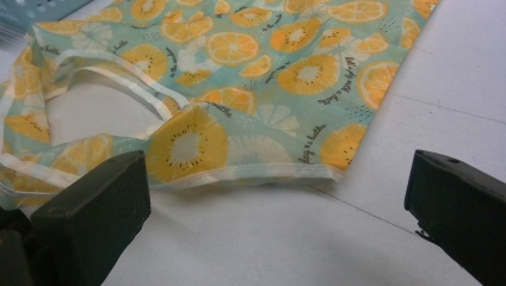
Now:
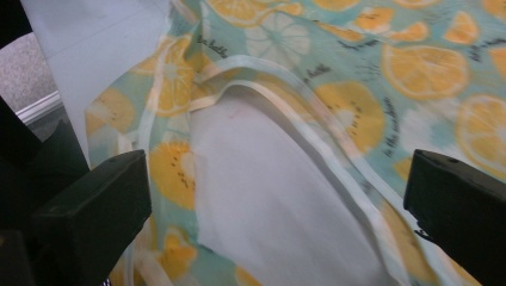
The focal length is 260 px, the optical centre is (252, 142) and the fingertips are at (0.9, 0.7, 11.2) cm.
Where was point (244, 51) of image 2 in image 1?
[71, 48]
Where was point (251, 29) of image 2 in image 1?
[75, 35]
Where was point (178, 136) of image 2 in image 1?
[34, 109]
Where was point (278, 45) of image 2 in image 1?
[94, 39]
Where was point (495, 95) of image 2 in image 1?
[230, 31]
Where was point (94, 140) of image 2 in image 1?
out of view
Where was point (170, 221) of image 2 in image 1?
[23, 145]
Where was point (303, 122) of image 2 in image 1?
[120, 76]
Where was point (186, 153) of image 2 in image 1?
[39, 114]
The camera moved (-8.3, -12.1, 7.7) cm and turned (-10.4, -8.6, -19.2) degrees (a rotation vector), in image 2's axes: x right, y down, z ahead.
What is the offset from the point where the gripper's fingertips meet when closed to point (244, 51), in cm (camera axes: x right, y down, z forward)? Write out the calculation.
Match in image 1: (71, 48)
Lens distortion: small
Corrected for the turn = (71, 48) rotated by (10.4, 8.6, 19.2) degrees = (156, -50)
Parallax in y = -50 − 51 = -101 px
Pixels from centre = -50 − 142 = -192 px
Depth = (focal length × move down − pixels from centre × move ahead) ÷ parallax = (260 × (-12.1) − (-192) × 7.7) ÷ (-101) = (-3146 − (-1478.4)) ÷ (-101) = -1667.6 ÷ (-101) = 16.5 cm
Right of the camera = (x − centre x) × depth ÷ focal length = (244 − 252) × 16.5 ÷ 260 = -0.5 cm
Down from the camera = (y − centre y) × depth ÷ focal length = (51 − 142) × 16.5 ÷ 260 = -5.8 cm
Offset = (right, down, depth) − fingertips = (-0.5, -5.8, 16.5) − (0.9, 0.7, 11.2) = (-1.4, -6.5, 5.3) cm
Is that point where the fingertips would close? no
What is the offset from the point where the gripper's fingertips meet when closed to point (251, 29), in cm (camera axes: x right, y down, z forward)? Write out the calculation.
Match in image 1: (75, 35)
Lens distortion: small
Corrected for the turn = (75, 35) rotated by (10.4, 8.6, 19.2) degrees = (163, -63)
Parallax in y = -63 − 29 = -92 px
Pixels from centre = -63 − 142 = -205 px
Depth = (focal length × move down − pixels from centre × move ahead) ÷ parallax = (260 × (-12.1) − (-205) × 7.7) ÷ (-92) = (-3146 − (-1578.5)) ÷ (-92) = -1567.5 ÷ (-92) = 17.0 cm
Right of the camera = (x − centre x) × depth ÷ focal length = (251 − 252) × 17.0 ÷ 260 = -0.1 cm
Down from the camera = (y − centre y) × depth ÷ focal length = (29 − 142) × 17.0 ÷ 260 = -7.4 cm
Offset = (right, down, depth) − fingertips = (-0.1, -7.4, 17.0) − (0.9, 0.7, 11.2) = (-1.0, -8.1, 5.8) cm
Is that point where the fingertips would close? no
